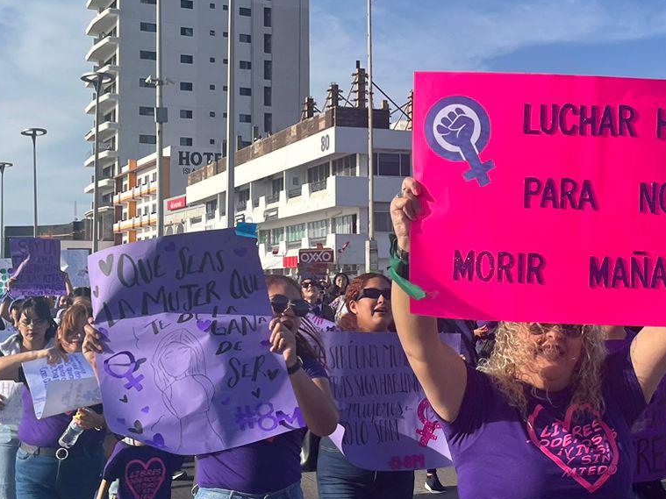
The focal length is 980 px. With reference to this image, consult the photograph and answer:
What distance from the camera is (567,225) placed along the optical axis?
2.84m

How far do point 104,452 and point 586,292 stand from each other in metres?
4.34

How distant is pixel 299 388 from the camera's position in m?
3.75

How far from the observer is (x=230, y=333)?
4189mm

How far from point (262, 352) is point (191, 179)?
70.5m

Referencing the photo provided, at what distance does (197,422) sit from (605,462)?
1.93m

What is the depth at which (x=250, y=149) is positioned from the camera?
6757cm

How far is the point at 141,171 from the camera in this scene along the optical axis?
81.4 metres

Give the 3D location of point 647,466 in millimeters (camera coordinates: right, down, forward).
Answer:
(1441, 997, 4402)

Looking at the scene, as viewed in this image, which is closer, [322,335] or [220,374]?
[220,374]

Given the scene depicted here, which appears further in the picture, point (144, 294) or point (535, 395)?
point (144, 294)

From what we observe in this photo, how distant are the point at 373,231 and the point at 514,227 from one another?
44957mm

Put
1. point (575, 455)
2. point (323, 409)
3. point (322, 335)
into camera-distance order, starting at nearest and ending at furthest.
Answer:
point (575, 455) → point (323, 409) → point (322, 335)

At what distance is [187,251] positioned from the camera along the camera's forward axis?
435cm

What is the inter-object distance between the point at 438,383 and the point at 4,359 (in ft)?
12.8

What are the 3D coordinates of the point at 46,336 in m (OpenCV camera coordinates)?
(-1.68, 0.51, 6.05)

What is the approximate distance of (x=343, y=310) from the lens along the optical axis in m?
5.68

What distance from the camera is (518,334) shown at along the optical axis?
2771mm

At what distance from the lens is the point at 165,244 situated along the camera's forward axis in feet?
14.3

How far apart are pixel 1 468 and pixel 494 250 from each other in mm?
4452

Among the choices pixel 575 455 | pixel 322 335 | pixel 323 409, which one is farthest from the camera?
pixel 322 335

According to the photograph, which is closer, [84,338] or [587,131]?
[587,131]

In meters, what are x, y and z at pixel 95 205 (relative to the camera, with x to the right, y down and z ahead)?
(-10.83, -2.03, 46.63)
